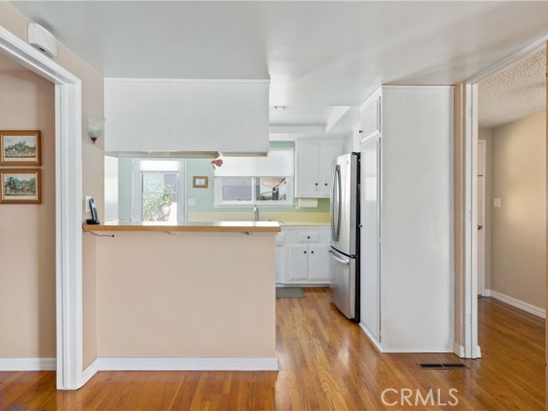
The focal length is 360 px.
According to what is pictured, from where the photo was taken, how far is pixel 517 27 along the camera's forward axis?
201 centimetres

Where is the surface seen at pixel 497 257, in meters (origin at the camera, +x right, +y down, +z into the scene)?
(2.84, 0.66, 4.59)

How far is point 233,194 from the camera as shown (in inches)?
220

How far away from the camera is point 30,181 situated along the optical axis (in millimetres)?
2536

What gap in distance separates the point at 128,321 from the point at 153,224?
2.45 feet

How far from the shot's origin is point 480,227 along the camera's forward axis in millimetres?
4686

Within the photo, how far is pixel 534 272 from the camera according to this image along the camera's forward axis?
157 inches

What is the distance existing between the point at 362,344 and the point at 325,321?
643 mm

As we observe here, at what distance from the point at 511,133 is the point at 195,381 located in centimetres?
441

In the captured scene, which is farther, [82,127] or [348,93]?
[348,93]

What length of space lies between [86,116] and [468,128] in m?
2.85

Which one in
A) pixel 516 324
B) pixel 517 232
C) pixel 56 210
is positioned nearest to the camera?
pixel 56 210

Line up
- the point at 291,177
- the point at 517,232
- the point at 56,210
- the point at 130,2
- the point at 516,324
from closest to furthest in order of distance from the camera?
the point at 130,2
the point at 56,210
the point at 516,324
the point at 517,232
the point at 291,177

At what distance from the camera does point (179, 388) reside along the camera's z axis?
2.36 metres

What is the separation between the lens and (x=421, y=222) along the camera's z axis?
295 centimetres

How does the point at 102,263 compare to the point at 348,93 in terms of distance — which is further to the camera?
the point at 348,93

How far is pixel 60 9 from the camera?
1.82 metres

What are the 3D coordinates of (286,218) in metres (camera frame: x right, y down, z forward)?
(0.19, 0.20, 5.61)

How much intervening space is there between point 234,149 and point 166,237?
879 millimetres

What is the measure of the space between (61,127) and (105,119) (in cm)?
57

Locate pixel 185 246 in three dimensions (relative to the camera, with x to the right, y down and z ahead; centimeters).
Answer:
(-66, 31, 266)

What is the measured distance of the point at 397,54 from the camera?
2.36 metres
